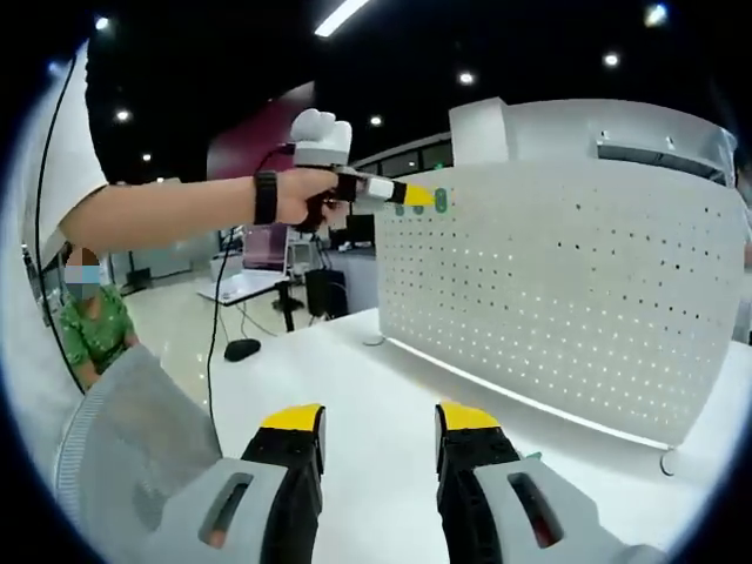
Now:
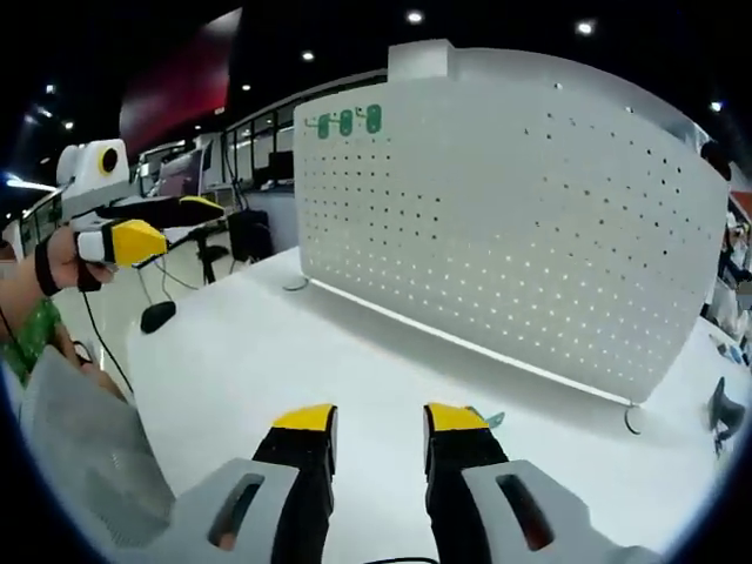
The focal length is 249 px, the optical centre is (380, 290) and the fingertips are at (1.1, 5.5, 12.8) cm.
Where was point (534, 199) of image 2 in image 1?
[575, 264]
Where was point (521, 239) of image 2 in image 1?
[562, 301]
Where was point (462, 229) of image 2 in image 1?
[515, 295]
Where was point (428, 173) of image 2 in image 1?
[488, 248]
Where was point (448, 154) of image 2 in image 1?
[502, 231]
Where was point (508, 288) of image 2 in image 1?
[552, 346]
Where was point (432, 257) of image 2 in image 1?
[491, 321]
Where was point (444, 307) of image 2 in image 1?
[501, 365]
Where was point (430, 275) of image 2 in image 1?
[489, 337]
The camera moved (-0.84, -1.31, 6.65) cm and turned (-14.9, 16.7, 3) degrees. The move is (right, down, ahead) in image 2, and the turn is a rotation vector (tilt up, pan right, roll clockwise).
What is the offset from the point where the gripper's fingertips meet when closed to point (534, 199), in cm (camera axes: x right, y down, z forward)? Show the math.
In image 1: (575, 264)
Lens distortion: too large to triangulate
Depth by eye ~ 22.6 cm
Right of the camera ~ 17.2 cm
Down from the camera ~ -10.3 cm
From the fingertips = (right, down, depth) - fingertips = (17.2, -10.3, 22.6) - (1.1, 5.5, 12.8) = (16.1, -15.8, 9.8) cm
Between the fingers? no
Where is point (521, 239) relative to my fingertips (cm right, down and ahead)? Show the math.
In image 1: (562, 301)
Lens distortion: too large to triangulate
Depth by eye ~ 25.5 cm
Right of the camera ~ 16.6 cm
Down from the camera ~ -6.1 cm
From the fingertips = (right, down, depth) - fingertips = (16.6, -6.1, 25.5) - (1.1, 5.5, 12.8) = (15.5, -11.6, 12.7) cm
Between the fingers? no
